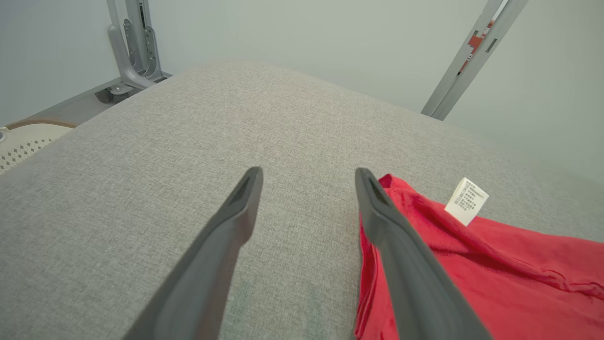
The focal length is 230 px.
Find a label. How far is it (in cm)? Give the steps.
Location: (468, 199)
Endpoints: (455, 217), (477, 185)
Size in pixels = sqrt((477 - 455)**2 + (217 - 185)**2) = 39 px
Actual size ~ 3.1 cm
Depth = focal length * actual size / size in pixels = 230 * 3.1 / 39 = 18.3 cm
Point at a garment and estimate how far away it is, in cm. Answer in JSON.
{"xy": [525, 273], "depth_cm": 18.3}
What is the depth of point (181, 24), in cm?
75.9
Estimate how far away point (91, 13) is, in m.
0.628
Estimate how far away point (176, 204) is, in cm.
18.7
